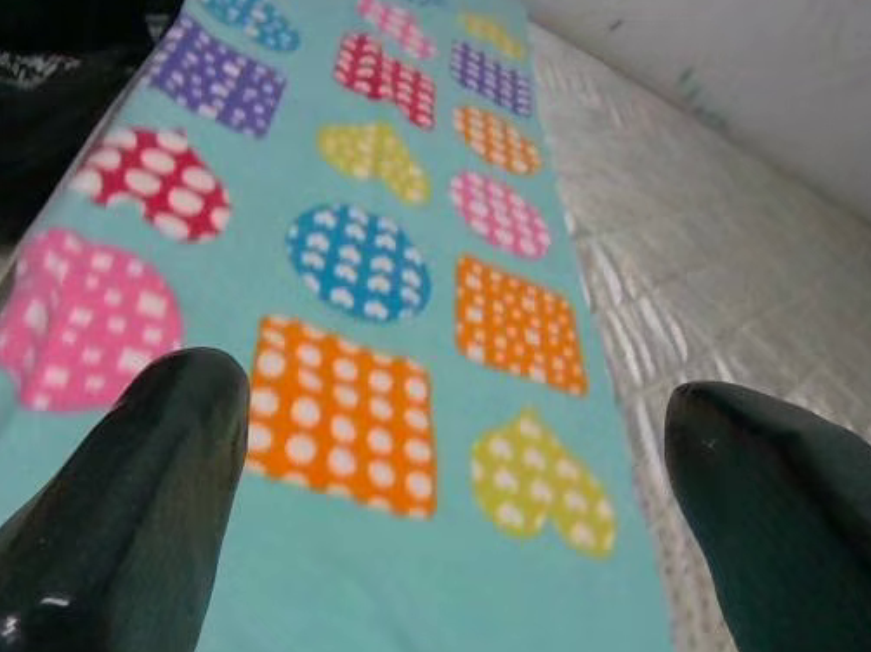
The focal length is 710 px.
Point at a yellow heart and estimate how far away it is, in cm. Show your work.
Location: (365, 151)
Edge pixels: (323, 128), (426, 177)
Size in the image = √((426 - 323)² + (177 - 128)²) = 114 px
Actual size ≈ 11.7 cm
Distance = focal length · actual size / size in the image = 710 · 11.7 / 114 = 72.9 cm
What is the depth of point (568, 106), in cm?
111.0
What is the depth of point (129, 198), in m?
0.511
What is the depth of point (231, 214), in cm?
55.8
